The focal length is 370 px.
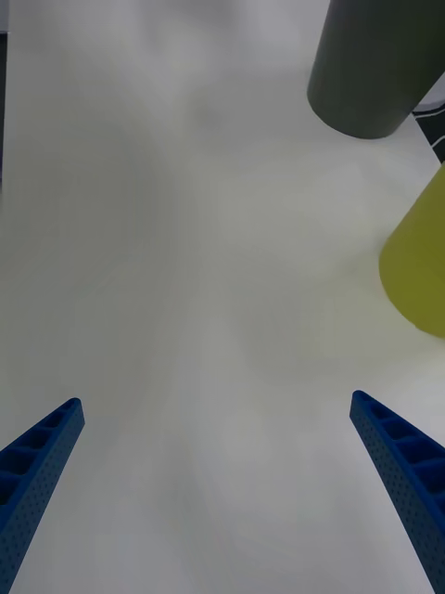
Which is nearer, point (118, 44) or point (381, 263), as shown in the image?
point (381, 263)

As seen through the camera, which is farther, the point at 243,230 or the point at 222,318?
the point at 243,230

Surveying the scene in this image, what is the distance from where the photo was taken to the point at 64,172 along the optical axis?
1.455 feet

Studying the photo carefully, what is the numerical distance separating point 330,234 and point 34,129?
404mm

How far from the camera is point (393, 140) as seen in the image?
1.806 ft

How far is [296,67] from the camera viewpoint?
603 mm

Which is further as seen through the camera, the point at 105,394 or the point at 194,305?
the point at 194,305

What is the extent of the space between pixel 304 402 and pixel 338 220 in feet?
0.792

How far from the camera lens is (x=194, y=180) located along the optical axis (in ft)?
1.531

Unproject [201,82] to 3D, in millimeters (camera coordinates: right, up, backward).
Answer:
(-26, 334, -554)

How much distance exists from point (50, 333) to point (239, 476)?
224 millimetres

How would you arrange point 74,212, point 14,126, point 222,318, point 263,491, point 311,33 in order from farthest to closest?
point 311,33
point 14,126
point 74,212
point 222,318
point 263,491

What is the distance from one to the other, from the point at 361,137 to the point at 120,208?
37.4cm

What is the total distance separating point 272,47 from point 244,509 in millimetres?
689

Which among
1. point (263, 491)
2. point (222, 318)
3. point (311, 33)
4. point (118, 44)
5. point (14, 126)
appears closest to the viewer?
point (263, 491)

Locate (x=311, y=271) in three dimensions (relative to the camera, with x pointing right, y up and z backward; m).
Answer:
(0.109, 0.034, -0.431)

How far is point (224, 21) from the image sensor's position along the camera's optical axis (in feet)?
2.078

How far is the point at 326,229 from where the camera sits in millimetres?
461

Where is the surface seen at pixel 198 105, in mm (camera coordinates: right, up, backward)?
(-29, 285, -530)

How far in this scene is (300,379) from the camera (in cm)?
37.2

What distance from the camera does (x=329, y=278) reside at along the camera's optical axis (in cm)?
43.0

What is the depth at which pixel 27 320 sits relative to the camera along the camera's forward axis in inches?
14.03

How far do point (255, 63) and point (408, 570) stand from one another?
690 mm
